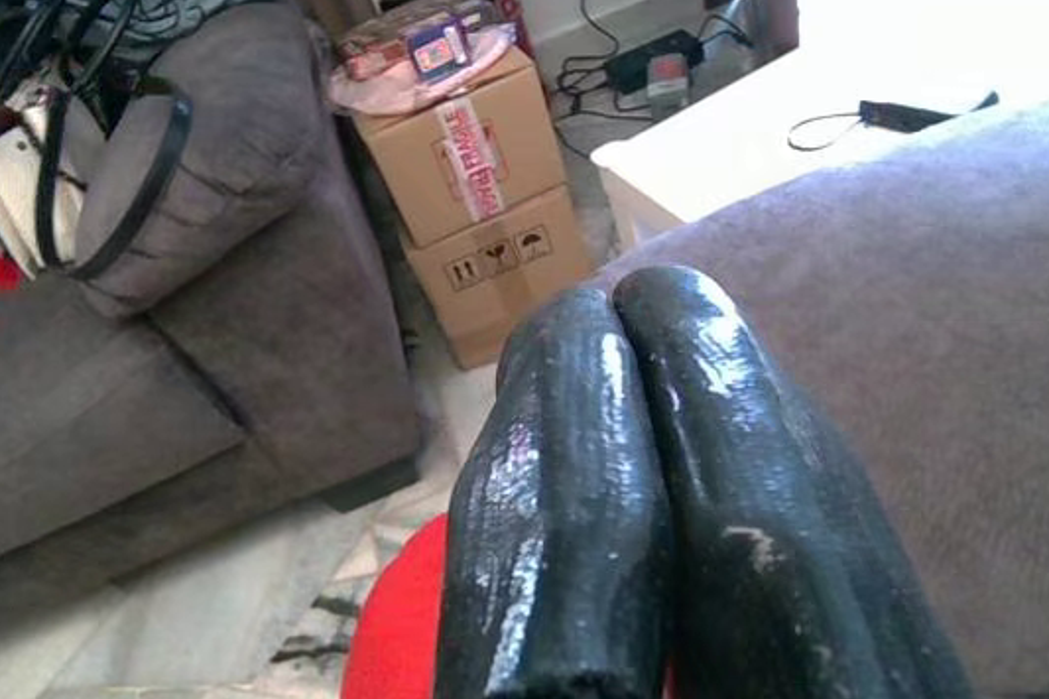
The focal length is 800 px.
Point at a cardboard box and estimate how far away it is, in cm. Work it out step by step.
Location: (489, 274)
Opposite edges: (434, 305), (584, 254)
Size in the image = sqrt((584 - 434)**2 + (305 - 254)**2) = 158 px
Actual size ~ 22.5 cm
Depth = focal length * actual size / size in the image = 800 * 22.5 / 158 = 113.9 cm
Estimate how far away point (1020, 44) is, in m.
0.884
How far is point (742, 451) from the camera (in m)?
0.061
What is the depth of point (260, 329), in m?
0.851
